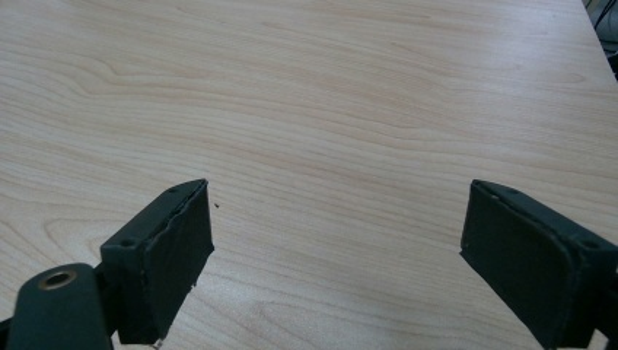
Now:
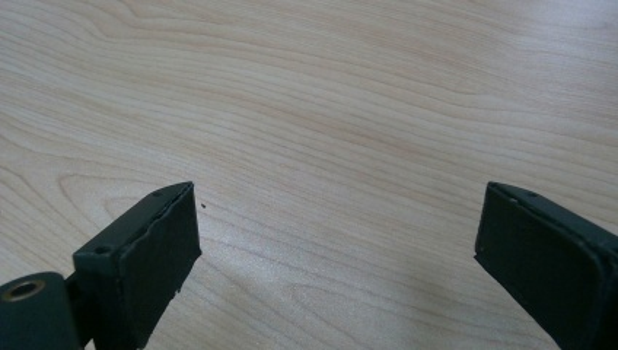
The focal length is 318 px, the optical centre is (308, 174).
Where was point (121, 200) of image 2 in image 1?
[104, 239]
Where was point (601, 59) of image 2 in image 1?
[514, 94]
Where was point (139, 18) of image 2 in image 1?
[118, 75]
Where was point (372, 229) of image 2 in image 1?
[328, 249]
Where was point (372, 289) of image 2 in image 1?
[329, 301]
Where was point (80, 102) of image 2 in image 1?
[65, 153]
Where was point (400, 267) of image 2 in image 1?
[353, 280]
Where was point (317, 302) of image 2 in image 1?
[281, 316]
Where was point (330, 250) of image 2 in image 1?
[292, 269]
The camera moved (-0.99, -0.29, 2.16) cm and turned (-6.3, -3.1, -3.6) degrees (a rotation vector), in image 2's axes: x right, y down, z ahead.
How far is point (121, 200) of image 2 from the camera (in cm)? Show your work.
Same point in image 1: (104, 239)
Lens distortion: small
Corrected for the turn = (104, 239) rotated by (6.3, 3.1, 3.6) degrees = (128, 190)
Shift in y = 190 − 200 = -10 px
Pixels from centre = 190 − 174 = 16 px
Depth = (focal length × move down − pixels from centre × move ahead) ÷ shift = (318 × (-0.29) − 16 × 2.16) ÷ (-10) = (-92.22 − 34.56) ÷ (-10) = -126.78 ÷ (-10) = 12.7 cm
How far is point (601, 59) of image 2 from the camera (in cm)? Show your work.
Same point in image 1: (514, 94)
Lens distortion: small
Corrected for the turn = (514, 94) rotated by (6.3, 3.1, 3.6) degrees = (553, 67)
Shift in x = 553 − 601 = -48 px
Pixels from centre = 553 − 308 = 245 px
Depth = (focal length × move right − pixels from centre × move ahead) ÷ shift = (318 × (-0.99) − 245 × 2.16) ÷ (-48) = (-314.82 − 529.2) ÷ (-48) = -844.02 ÷ (-48) = 17.6 cm
